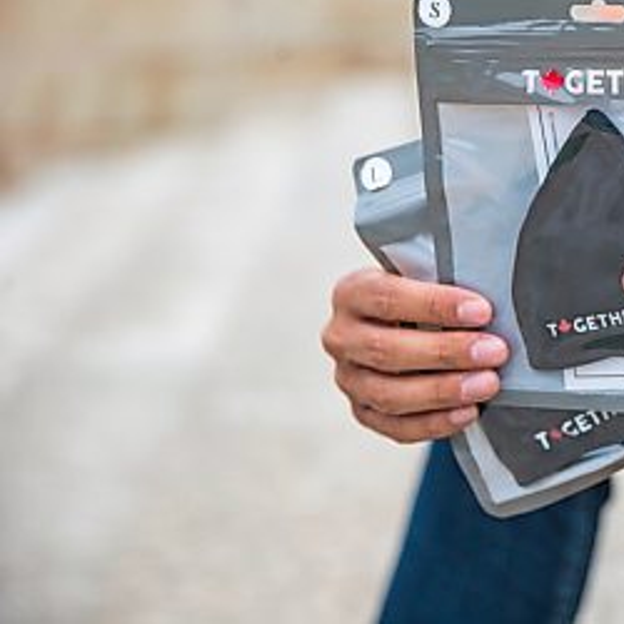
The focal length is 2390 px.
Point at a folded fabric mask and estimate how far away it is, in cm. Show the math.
Pixel: (597, 258)
Edge pixels: (585, 116), (605, 358)
Size in pixels = √((605 - 585)² + (358 - 116)²) = 243 px
Physical size ≈ 10.6 cm
Depth = focal length × physical size / size in pixels = 2390 × 10.6 / 243 = 104.3 cm
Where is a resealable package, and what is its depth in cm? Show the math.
Pixel: (525, 433)
Edge pixels: (355, 163), (610, 472)
Size in pixels = √((610 - 355)² + (472 - 163)²) = 401 px
Physical size ≈ 18.3 cm
Depth = focal length × physical size / size in pixels = 2390 × 18.3 / 401 = 109.1 cm
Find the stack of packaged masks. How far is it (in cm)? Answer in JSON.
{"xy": [585, 208], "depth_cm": 104.4}
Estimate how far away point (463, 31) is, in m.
1.041
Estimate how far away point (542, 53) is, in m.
1.032
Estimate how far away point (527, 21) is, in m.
1.031
